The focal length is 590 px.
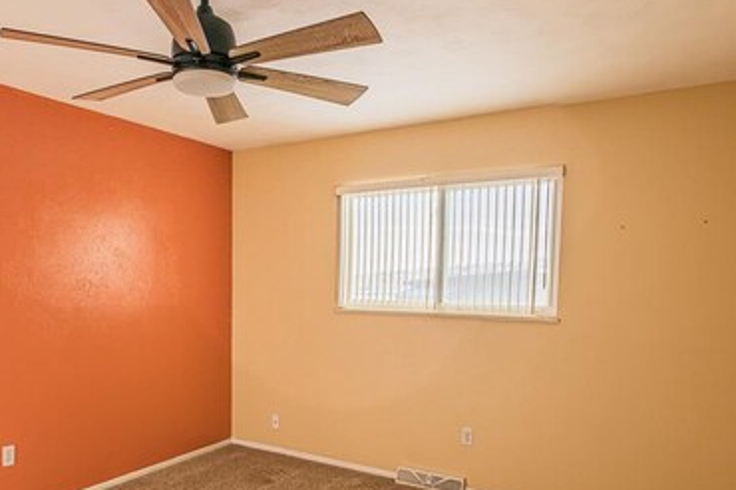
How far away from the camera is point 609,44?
9.69ft

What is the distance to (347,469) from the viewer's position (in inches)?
171

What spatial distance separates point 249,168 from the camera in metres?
4.90

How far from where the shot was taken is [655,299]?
357 cm

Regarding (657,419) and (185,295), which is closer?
(657,419)

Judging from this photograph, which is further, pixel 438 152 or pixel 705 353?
pixel 438 152

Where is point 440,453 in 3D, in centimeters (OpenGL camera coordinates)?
(49, -145, -407)

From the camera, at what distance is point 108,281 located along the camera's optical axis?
12.4ft

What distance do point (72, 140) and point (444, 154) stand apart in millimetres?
2412

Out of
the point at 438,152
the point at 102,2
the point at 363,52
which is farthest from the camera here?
the point at 438,152

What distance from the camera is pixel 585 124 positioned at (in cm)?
382

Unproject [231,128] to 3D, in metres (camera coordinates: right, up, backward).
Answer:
(-0.98, 0.81, -4.22)

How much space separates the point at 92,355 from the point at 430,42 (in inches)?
107

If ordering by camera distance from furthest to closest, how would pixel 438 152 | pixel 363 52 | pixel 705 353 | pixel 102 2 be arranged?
pixel 438 152 → pixel 705 353 → pixel 363 52 → pixel 102 2

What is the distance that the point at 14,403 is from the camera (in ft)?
10.2

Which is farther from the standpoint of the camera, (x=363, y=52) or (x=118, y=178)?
(x=118, y=178)

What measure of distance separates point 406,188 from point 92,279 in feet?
7.29

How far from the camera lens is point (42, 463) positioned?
3227 mm

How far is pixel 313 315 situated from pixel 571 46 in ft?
8.31

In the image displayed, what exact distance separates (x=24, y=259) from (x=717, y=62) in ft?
12.2

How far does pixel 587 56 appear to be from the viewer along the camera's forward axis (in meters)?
3.09

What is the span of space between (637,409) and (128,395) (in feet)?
10.6

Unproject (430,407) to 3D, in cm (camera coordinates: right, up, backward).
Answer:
(42, -114, -413)
